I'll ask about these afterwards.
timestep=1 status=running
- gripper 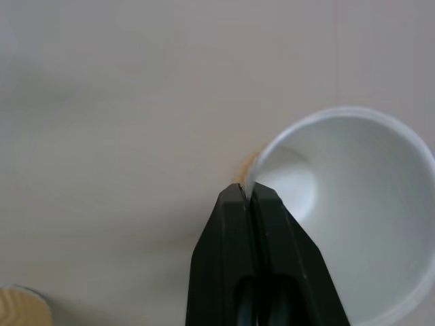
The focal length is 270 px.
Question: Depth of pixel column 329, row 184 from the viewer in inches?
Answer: 5 in

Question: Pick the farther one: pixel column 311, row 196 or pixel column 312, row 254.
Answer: Pixel column 311, row 196

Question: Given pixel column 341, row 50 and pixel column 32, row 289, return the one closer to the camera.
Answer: Pixel column 32, row 289

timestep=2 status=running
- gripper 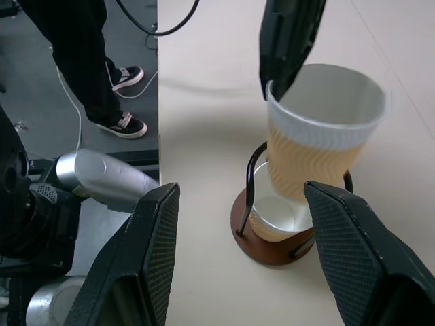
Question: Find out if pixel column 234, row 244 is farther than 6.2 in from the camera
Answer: Yes

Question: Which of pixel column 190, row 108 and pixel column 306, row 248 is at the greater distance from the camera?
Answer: Pixel column 190, row 108

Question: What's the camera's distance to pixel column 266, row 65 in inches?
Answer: 6 in

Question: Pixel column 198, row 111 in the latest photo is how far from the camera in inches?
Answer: 16 in

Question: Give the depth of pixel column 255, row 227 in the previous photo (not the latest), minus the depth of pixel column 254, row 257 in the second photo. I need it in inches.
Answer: -9 in

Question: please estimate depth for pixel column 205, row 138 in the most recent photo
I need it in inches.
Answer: 15 in

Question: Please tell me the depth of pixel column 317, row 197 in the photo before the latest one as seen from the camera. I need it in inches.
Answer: 5 in

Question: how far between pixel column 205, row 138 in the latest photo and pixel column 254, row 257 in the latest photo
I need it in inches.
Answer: 7 in

